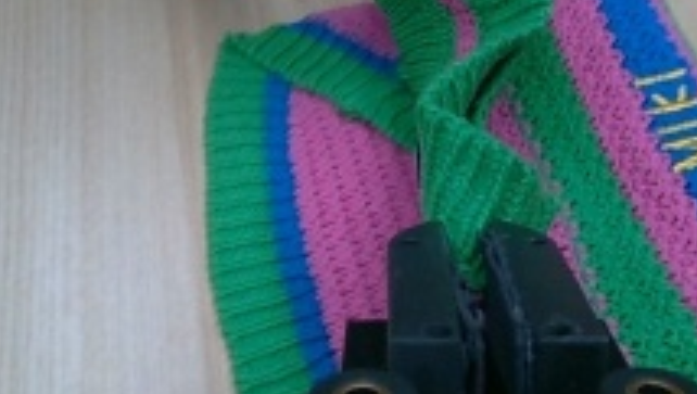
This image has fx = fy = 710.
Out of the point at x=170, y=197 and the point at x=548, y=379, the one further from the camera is the point at x=170, y=197.
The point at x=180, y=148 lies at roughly 20.1 cm from the camera.
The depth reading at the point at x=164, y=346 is 16.8 cm.
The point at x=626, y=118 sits 16.7 cm from the camera.
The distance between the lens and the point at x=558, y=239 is 15.7 cm.
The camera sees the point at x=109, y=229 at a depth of 18.6 cm.
